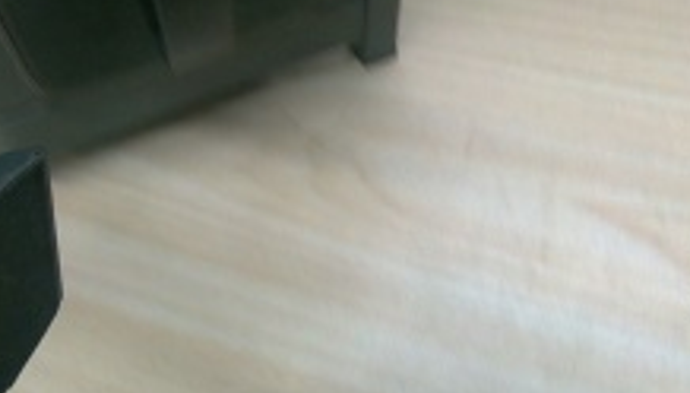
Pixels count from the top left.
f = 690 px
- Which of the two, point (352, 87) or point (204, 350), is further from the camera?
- Point (352, 87).
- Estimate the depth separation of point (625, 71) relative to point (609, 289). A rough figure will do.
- 0.05 m.
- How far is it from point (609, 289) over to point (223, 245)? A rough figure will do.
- 0.12 m.
